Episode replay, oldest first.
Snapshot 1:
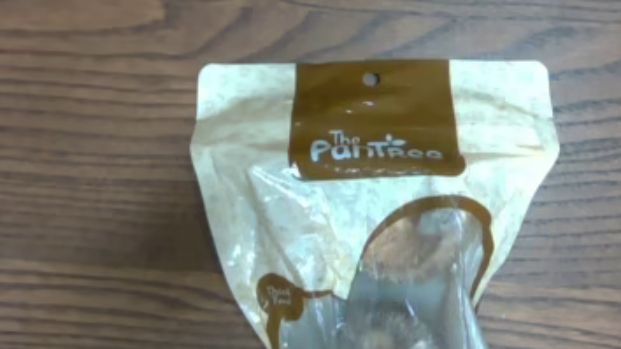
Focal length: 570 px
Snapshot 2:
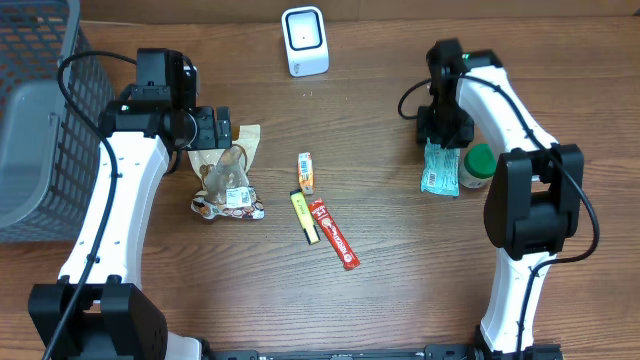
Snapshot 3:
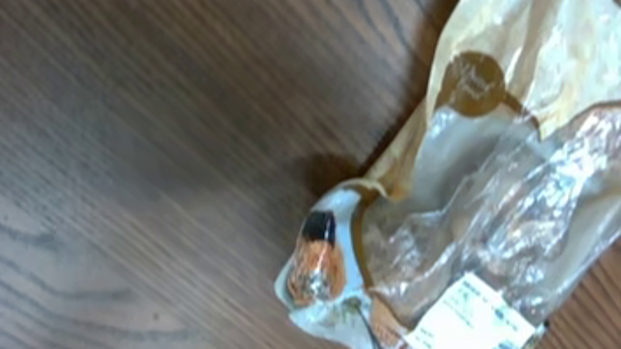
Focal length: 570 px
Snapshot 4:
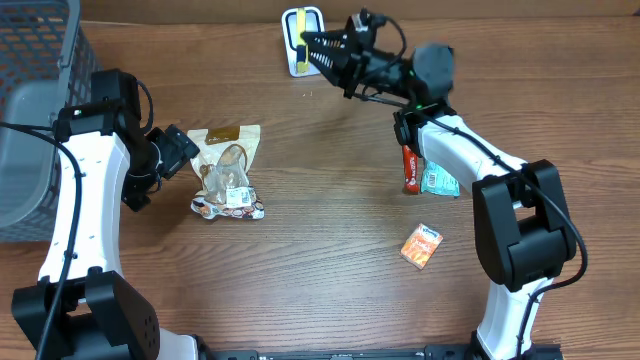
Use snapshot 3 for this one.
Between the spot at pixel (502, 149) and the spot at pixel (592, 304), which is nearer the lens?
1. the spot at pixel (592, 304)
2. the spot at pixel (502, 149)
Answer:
2
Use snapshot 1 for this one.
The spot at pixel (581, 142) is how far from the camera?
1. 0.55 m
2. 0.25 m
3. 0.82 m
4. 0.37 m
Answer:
2
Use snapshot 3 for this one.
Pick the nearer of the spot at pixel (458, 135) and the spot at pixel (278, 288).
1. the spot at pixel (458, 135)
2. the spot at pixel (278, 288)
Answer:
1
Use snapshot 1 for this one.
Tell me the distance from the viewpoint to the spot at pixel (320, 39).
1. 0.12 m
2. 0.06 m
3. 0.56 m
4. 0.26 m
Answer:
4
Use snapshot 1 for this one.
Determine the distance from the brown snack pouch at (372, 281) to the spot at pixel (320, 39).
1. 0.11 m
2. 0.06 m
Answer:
1
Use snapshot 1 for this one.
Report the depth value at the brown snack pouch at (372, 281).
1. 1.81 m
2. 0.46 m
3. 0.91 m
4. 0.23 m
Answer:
4
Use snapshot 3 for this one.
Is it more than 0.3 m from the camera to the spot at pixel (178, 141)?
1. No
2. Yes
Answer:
1
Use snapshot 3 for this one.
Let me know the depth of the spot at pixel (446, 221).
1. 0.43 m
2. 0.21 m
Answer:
2
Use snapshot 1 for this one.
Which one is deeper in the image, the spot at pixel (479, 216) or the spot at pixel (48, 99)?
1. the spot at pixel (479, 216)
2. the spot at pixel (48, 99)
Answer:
2
